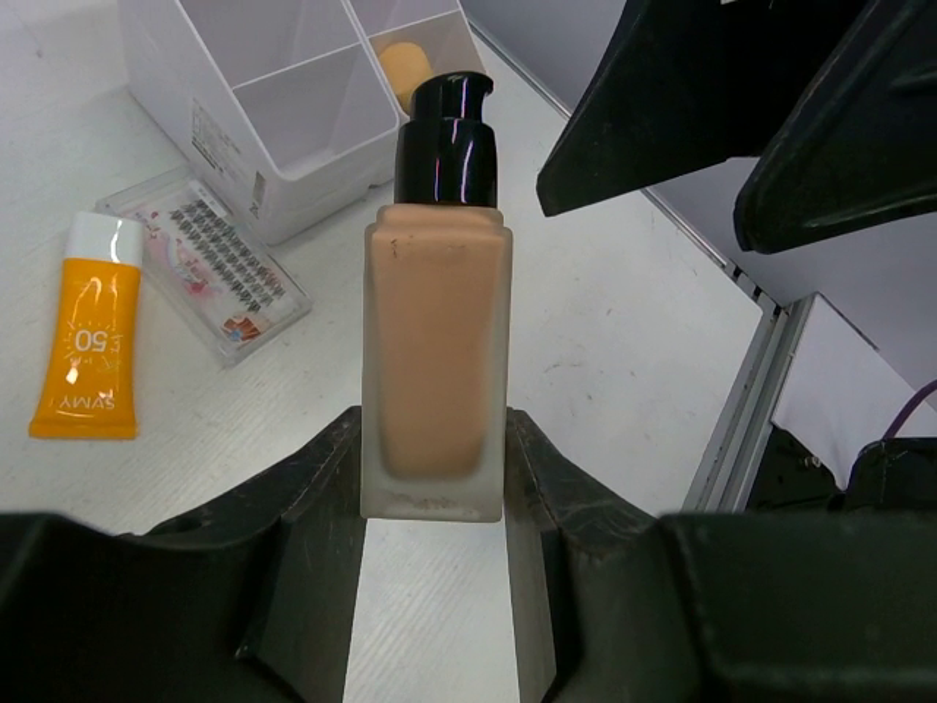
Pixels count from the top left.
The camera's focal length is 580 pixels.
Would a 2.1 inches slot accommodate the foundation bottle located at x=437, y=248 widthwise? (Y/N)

Y.

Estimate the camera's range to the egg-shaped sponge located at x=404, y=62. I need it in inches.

14.1 inches.

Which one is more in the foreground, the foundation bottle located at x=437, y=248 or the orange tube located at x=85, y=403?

The foundation bottle.

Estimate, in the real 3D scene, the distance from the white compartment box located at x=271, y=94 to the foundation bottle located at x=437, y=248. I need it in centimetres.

25.1 centimetres.

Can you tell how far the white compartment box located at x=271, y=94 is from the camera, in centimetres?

31.5 centimetres.

